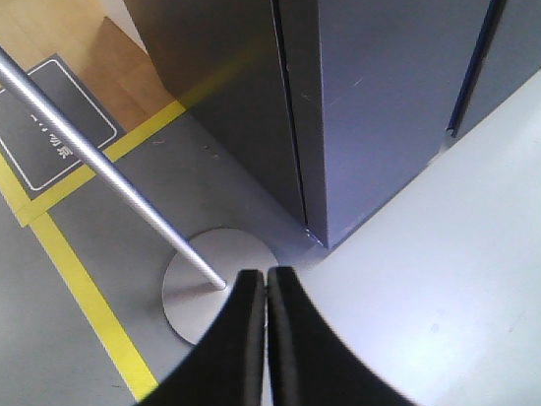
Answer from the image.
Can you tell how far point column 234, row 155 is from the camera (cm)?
Looks like 126.3cm.
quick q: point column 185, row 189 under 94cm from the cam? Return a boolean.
False
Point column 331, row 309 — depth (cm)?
Depth: 108.3cm.
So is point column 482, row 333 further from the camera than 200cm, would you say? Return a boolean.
False
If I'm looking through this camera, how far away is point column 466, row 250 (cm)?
The camera is 110.4cm from point column 466, row 250.
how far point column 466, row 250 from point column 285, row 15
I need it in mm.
My estimate is 767mm.
